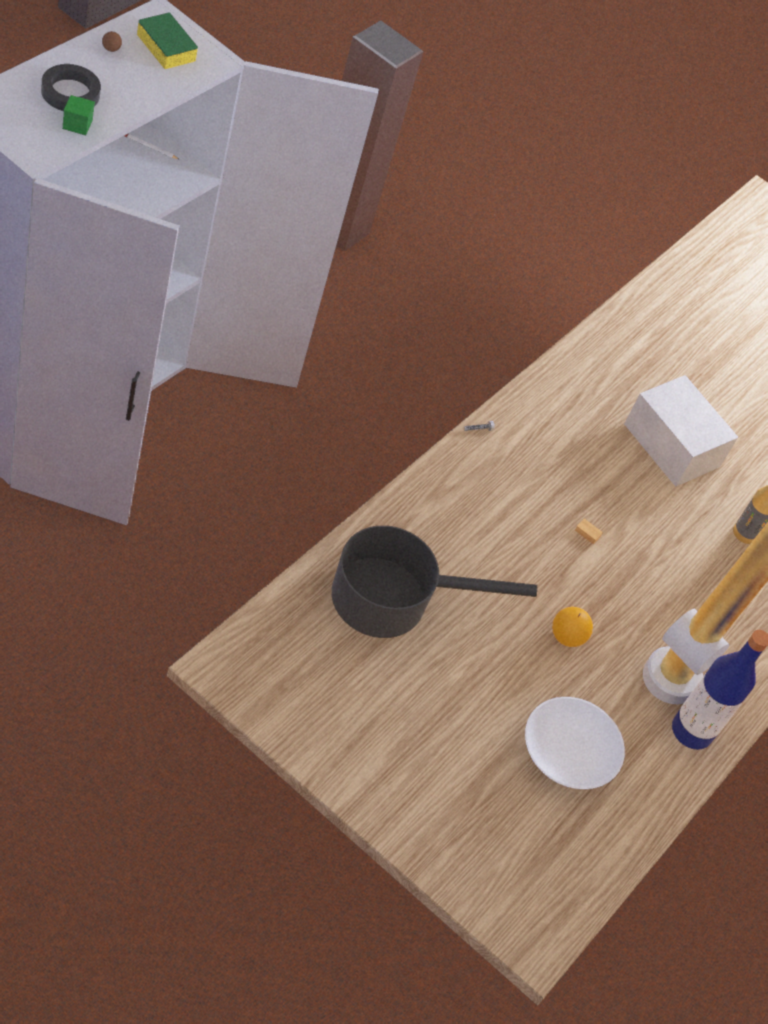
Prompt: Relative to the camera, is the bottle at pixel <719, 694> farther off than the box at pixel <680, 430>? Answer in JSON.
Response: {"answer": false}

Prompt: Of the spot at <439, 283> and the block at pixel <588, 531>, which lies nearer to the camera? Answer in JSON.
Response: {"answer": "block at pixel <588, 531>"}

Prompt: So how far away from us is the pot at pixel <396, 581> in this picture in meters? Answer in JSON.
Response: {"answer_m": 2.97}

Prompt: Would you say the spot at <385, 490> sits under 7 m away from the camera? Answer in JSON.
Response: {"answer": true}

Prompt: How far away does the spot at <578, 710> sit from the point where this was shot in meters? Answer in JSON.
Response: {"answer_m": 2.87}

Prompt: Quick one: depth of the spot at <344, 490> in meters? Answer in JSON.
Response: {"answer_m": 4.12}

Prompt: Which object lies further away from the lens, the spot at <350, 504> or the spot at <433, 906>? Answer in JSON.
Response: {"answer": "spot at <350, 504>"}

